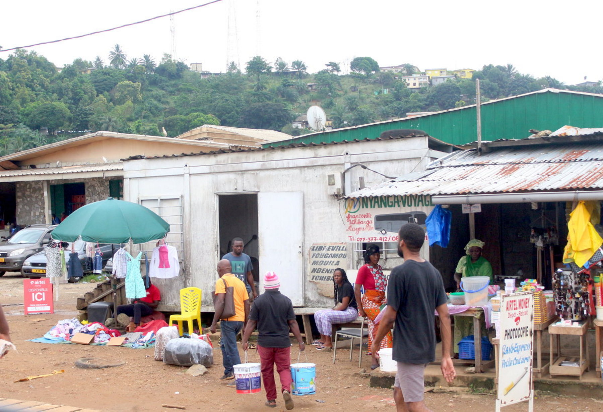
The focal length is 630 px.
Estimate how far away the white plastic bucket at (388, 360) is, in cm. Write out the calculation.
Edges: (387, 347), (387, 372)
True size ≈ 28.7 cm
Size in the image = 372 − 347 = 25 px
Depth = focal length × true size / size in the image = 630 × 28.7 / 25 = 723.2 cm
